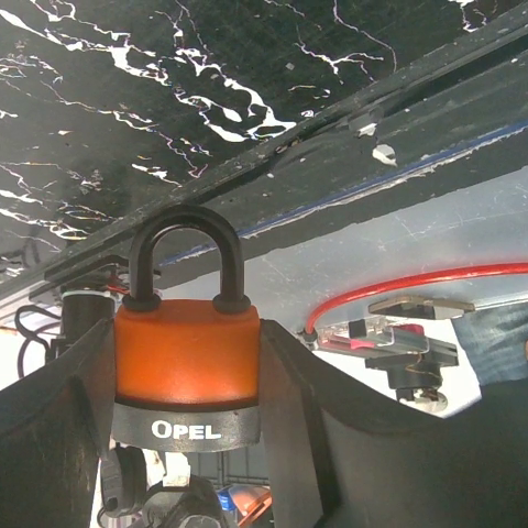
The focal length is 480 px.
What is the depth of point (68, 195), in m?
0.36
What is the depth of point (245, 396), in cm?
13.9
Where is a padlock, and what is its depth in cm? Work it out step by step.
Pixel: (186, 369)
Opposite edges: (184, 452), (190, 205)
Apparent size = √((190 − 184)² + (452 − 205)²) = 247 px
Real size ≈ 7.1 cm
Distance = focal length × real size / apparent size = 480 × 7.1 / 247 = 13.8 cm
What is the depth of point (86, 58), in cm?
22.5
